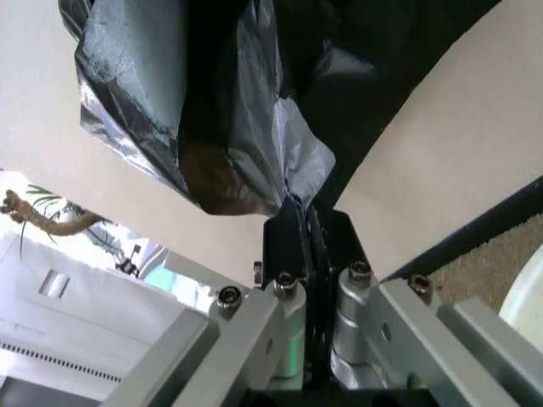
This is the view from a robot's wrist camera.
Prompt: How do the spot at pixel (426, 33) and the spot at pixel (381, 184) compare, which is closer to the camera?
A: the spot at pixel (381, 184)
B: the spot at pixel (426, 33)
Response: B

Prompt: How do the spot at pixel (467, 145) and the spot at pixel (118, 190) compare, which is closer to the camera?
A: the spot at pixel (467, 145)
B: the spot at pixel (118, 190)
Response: A

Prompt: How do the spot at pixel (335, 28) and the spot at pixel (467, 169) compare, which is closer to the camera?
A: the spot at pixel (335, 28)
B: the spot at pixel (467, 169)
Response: A

